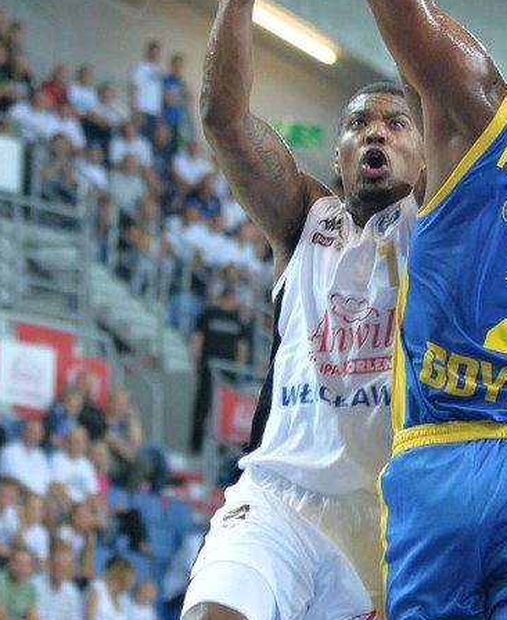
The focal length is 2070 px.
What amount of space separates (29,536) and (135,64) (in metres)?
11.3

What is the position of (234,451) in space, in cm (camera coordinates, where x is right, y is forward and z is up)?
(-18, 1971, -135)

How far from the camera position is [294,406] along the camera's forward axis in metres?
5.47

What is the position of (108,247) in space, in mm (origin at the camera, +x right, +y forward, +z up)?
(-1467, 21122, 638)

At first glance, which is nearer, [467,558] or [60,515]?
[467,558]

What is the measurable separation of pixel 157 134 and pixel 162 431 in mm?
3786

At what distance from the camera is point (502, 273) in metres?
4.79

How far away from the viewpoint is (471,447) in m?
4.82

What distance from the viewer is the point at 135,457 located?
685 inches

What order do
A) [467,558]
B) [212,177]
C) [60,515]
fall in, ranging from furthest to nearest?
[212,177] → [60,515] → [467,558]

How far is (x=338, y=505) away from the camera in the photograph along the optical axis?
211 inches

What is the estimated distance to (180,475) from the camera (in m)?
18.7

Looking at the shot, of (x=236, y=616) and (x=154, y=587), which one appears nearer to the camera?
(x=236, y=616)

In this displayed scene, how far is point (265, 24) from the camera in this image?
83.4 ft

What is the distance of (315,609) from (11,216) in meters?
14.8

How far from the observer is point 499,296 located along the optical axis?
189 inches

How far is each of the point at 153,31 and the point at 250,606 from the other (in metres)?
21.0

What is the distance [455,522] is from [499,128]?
0.92 m

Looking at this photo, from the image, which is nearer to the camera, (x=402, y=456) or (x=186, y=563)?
(x=402, y=456)

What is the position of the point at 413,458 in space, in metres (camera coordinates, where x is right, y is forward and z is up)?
(0.38, 4.90, -0.35)

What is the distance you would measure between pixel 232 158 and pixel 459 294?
95cm

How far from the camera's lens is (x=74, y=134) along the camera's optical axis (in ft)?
69.4

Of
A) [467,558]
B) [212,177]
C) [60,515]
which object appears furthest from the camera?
[212,177]
